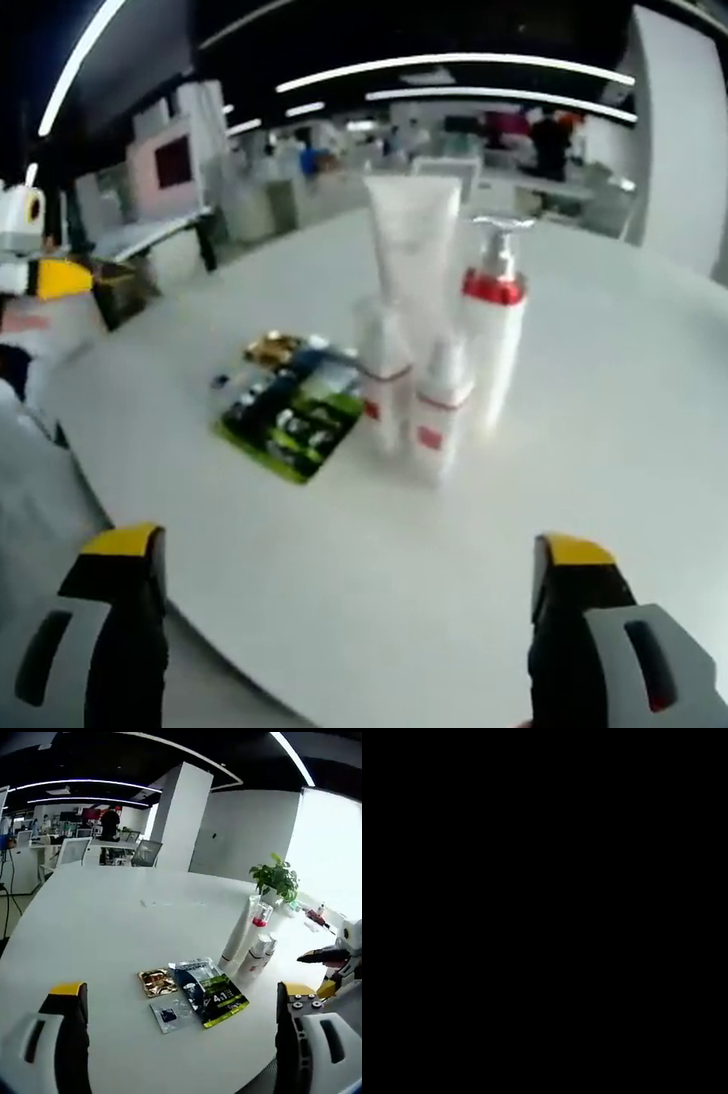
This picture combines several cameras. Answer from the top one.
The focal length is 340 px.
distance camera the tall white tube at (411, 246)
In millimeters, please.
Approximately 203 millimeters
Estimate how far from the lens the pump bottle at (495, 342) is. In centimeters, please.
Approximately 19.8 centimeters
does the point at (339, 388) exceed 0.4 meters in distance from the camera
No
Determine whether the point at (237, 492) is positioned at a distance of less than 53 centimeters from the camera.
Yes
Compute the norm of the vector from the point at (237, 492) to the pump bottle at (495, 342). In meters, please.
Approximately 0.208 meters
